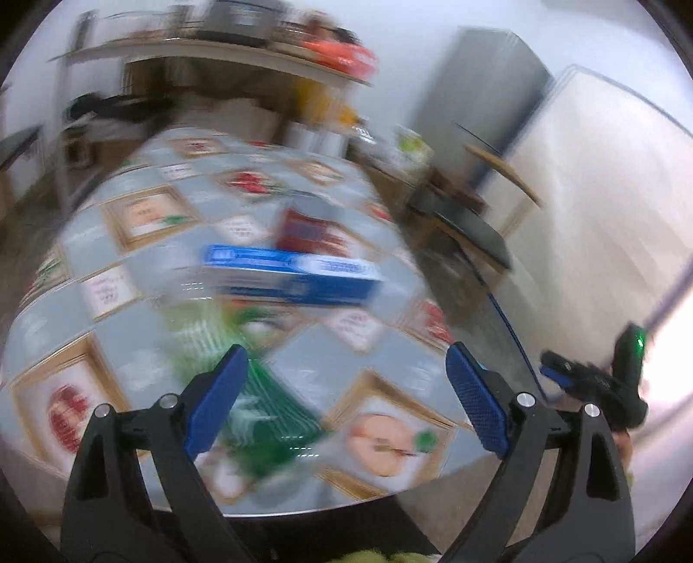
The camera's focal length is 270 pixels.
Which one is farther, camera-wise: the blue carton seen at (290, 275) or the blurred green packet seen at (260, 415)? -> the blue carton
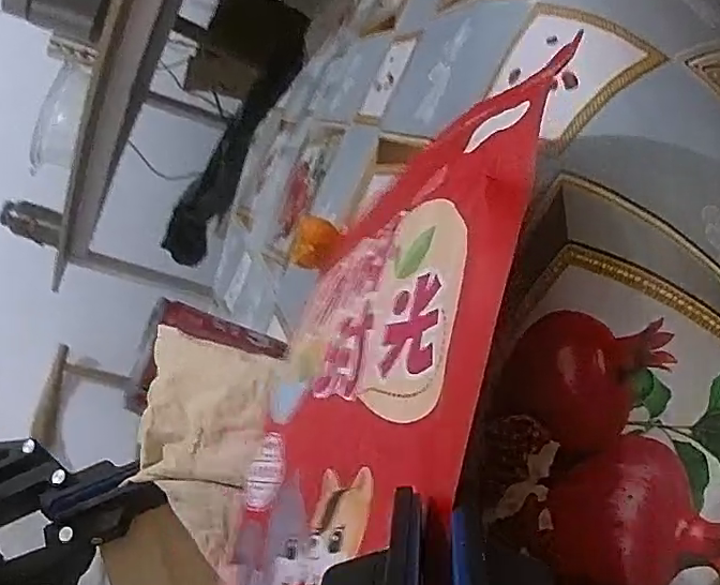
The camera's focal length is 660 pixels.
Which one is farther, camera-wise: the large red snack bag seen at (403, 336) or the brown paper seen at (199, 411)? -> the brown paper
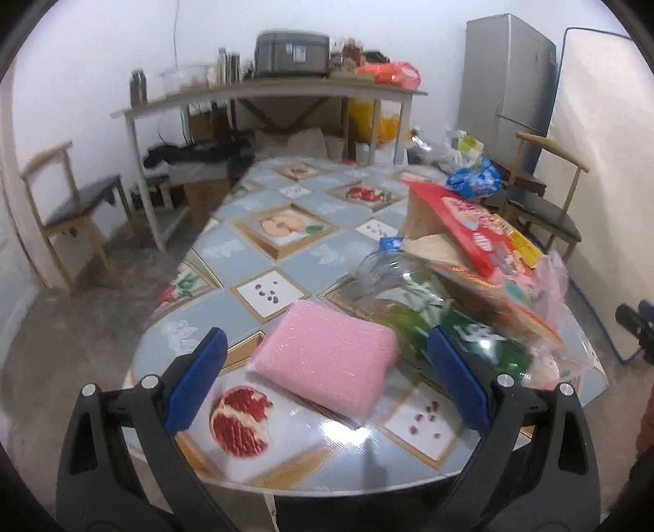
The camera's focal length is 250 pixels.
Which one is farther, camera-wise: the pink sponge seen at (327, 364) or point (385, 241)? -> point (385, 241)
